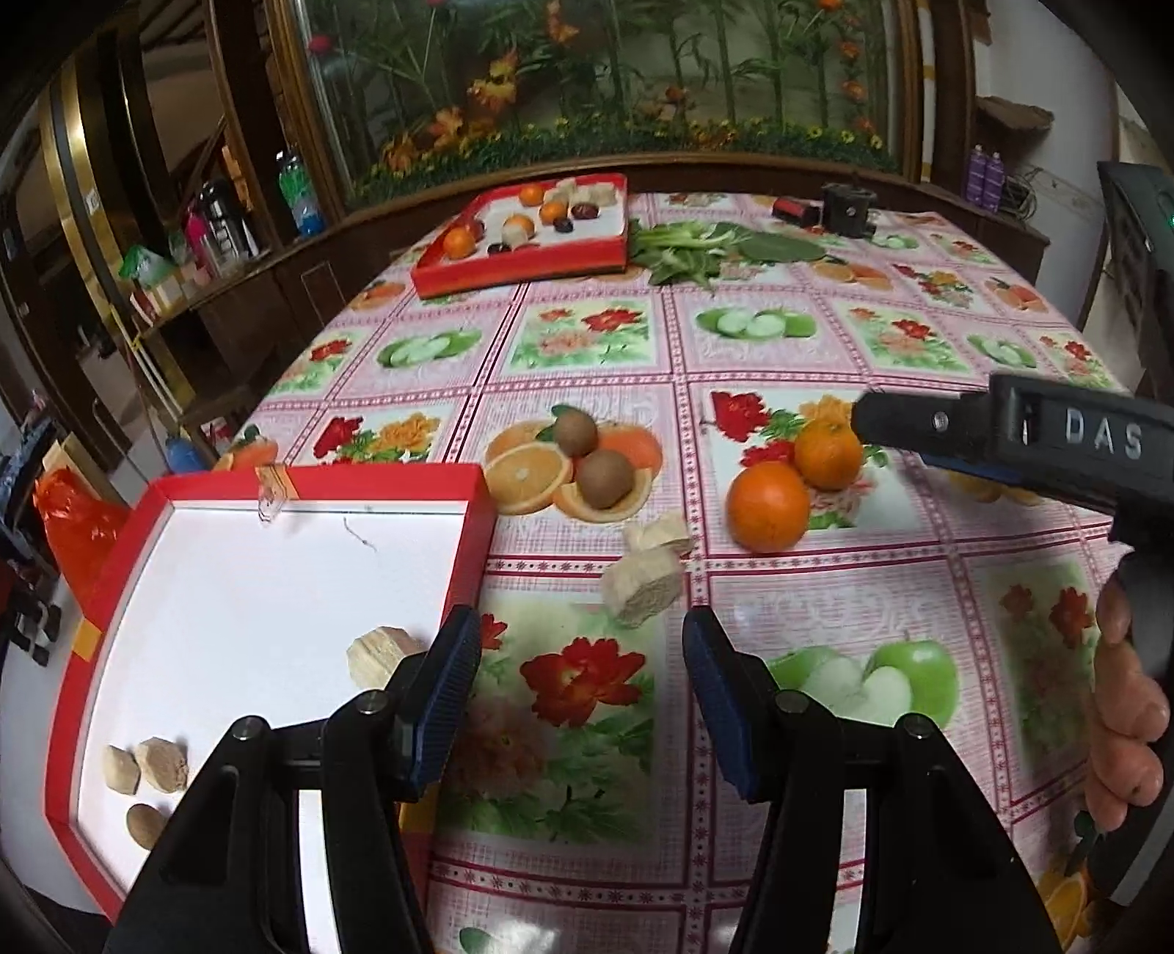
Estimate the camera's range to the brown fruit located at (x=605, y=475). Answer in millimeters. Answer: 188mm.
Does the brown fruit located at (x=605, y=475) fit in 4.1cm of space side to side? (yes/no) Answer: Yes.
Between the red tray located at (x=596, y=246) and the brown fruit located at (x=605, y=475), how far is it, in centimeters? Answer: 24.8cm.
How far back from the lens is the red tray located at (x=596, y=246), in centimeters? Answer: 33.6cm.
